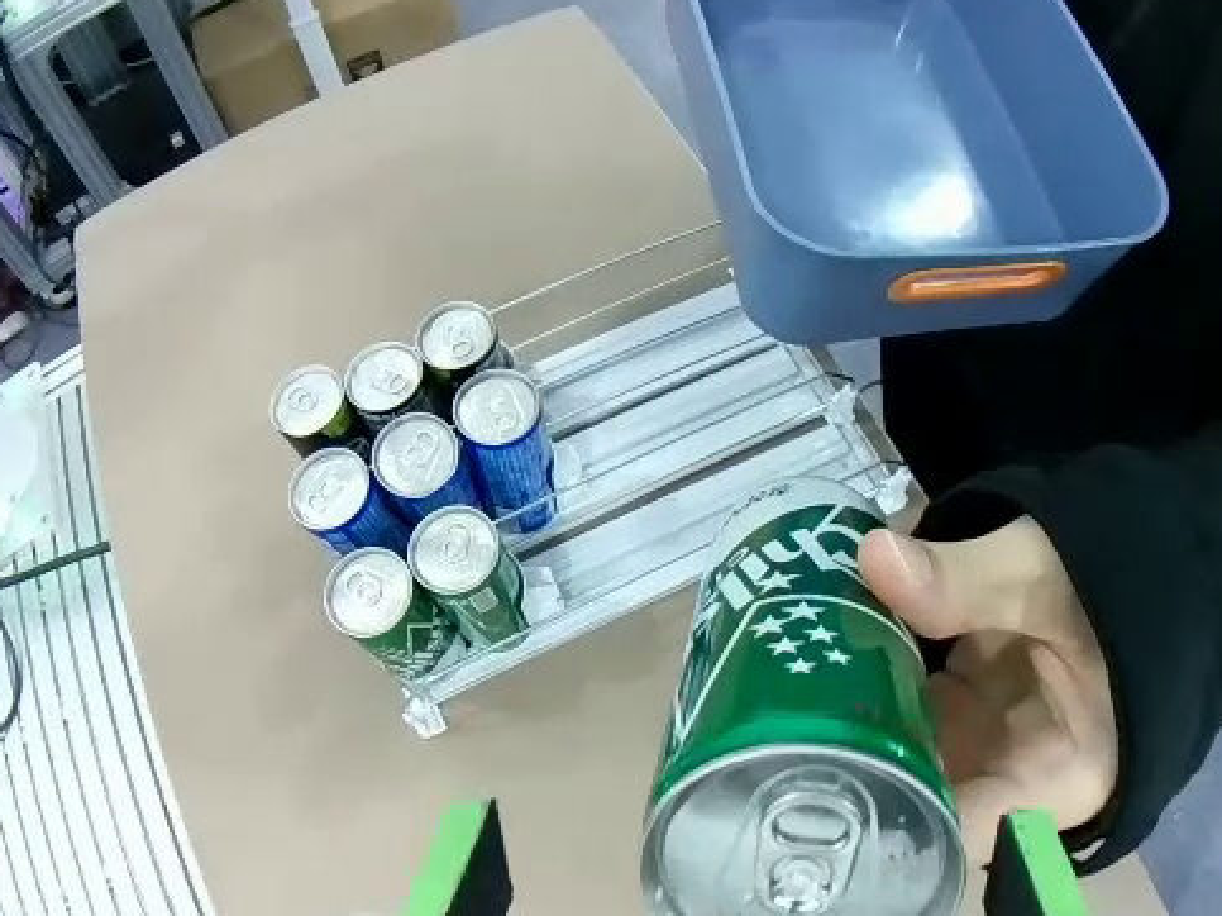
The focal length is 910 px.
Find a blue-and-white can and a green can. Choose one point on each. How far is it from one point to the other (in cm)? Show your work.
Blue-and-white can: pixel (494, 411), depth ≈ 51.7 cm
Green can: pixel (375, 603), depth ≈ 47.4 cm
Gap across the image ≈ 12.5 cm
Depth gap = 51.7 − 47.4 = 4.3 cm
Distance = √(gap across the image² + depth gap²) = √(12.5² + 4.3²) = 13.2 cm
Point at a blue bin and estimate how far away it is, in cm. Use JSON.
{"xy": [927, 158], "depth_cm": 46.2}
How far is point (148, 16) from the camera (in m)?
1.20
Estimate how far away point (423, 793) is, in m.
0.58
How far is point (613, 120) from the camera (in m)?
0.78
